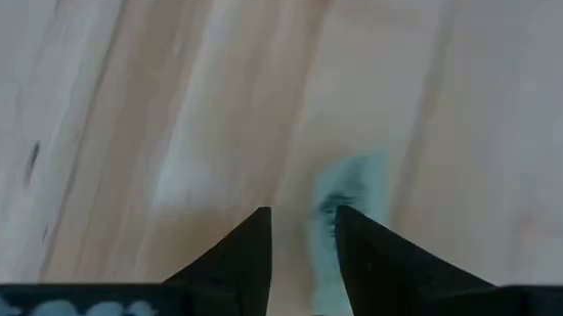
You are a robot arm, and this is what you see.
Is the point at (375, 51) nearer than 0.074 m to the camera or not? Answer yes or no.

No.

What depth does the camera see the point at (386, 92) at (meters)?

Looks like 0.128 m.

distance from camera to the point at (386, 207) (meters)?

Maybe 0.124 m.

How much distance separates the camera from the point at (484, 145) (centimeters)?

Depth: 12.7 cm.

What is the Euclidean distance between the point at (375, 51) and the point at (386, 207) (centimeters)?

My estimate is 6.0 cm.

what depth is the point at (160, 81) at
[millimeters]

The camera is 128 mm from the point at (160, 81).

